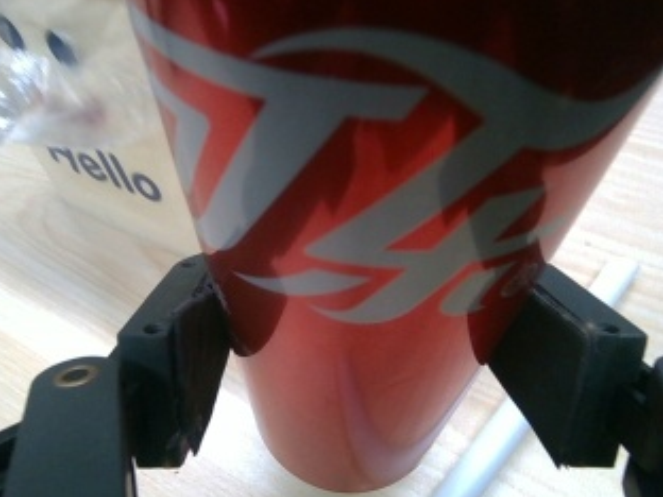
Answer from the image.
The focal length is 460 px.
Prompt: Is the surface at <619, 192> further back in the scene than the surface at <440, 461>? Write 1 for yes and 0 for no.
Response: 1

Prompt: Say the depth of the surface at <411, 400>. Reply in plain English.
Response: Around 8.3 cm.

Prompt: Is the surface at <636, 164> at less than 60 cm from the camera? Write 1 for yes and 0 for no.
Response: 1

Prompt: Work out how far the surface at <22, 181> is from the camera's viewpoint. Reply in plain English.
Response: 26.7 cm from the camera.

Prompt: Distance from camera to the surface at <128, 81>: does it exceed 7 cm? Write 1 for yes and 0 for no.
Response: 1

